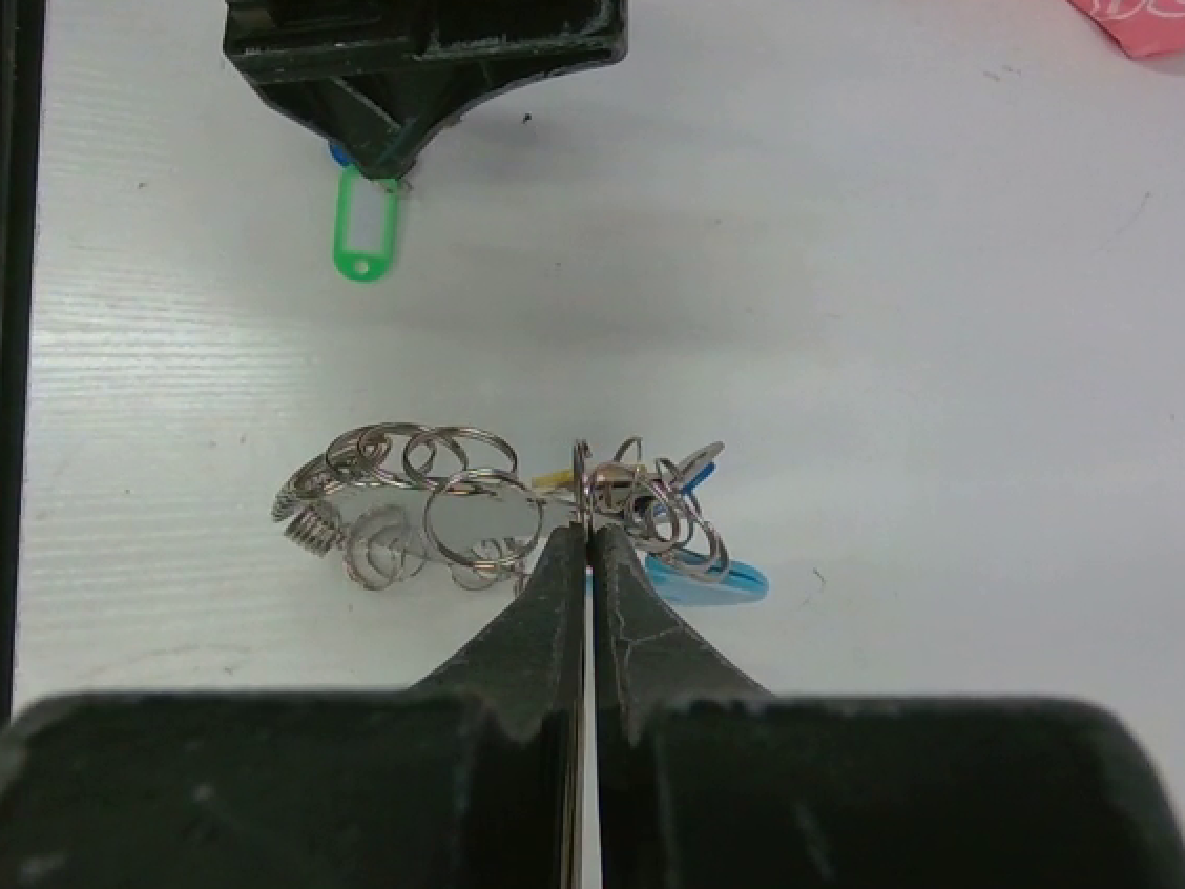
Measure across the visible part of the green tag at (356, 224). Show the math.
Real size ≈ 2.3 cm
Edge pixels: (335, 222), (395, 228)
Size in pixels = √((395 - 335)² + (228 - 222)²) = 60 px
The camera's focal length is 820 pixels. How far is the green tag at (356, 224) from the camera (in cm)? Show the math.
Depth = focal length × real size / size in pixels = 820 × 2.3 / 60 = 31.4 cm
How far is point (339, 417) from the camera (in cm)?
30.7
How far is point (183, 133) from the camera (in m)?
0.304
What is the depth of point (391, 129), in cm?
25.2
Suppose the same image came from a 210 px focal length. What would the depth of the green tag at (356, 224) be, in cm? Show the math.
Depth = focal length × real size / size in pixels = 210 × 2.3 / 60 = 8.0 cm
